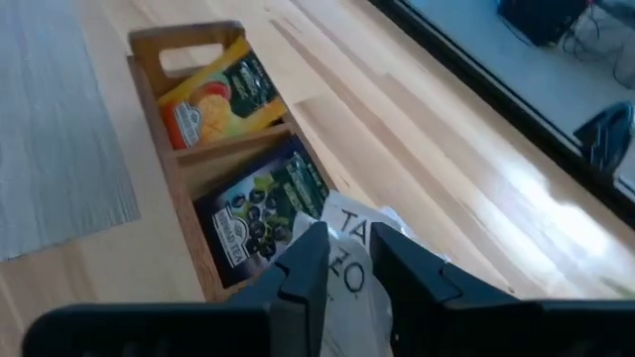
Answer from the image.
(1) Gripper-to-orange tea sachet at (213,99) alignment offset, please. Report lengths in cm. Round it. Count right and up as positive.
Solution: (-8, +3)
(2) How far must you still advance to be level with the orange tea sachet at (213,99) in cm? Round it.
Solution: 11
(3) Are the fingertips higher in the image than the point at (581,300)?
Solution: yes
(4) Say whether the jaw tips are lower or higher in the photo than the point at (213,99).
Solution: lower
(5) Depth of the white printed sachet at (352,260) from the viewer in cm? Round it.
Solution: 10
